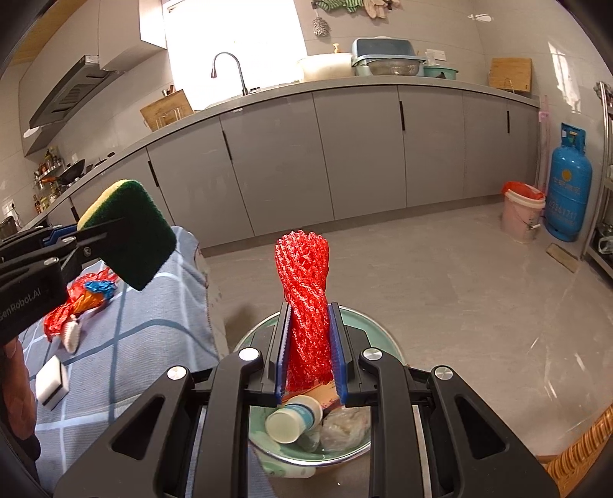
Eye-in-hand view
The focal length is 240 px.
the spot at x=363, y=231 to the small white bottle at x=293, y=418 dist:
42 inches.
range the blue checked cloth at x=153, y=330 to the sponge at x=130, y=230:
5 inches.
sensor-to-small white bottle at x=293, y=418 distance:
10 inches.
distant one of the sponge at x=130, y=230, the blue checked cloth at x=153, y=330:
The blue checked cloth.
straight-line distance the spot at x=183, y=74 to the spot at x=174, y=212:
41 inches.
